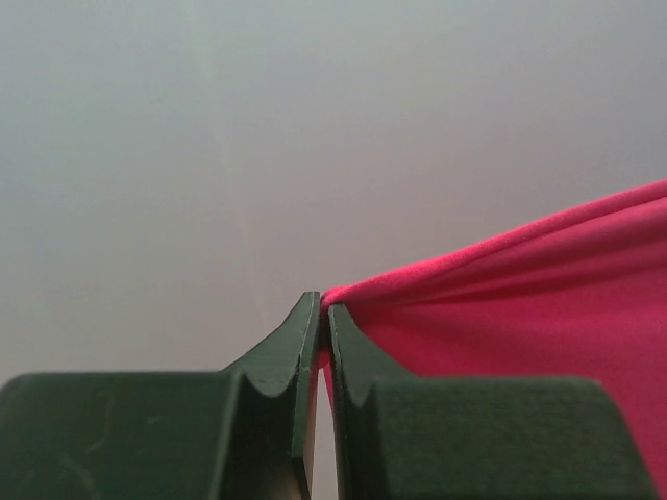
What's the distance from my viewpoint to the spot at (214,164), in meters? 0.367 m
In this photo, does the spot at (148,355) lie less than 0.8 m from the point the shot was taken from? Yes
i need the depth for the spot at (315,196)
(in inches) 15.9 in
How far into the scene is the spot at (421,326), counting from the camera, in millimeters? 157 mm
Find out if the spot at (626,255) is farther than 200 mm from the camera No
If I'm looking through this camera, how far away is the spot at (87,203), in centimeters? 34.6 cm
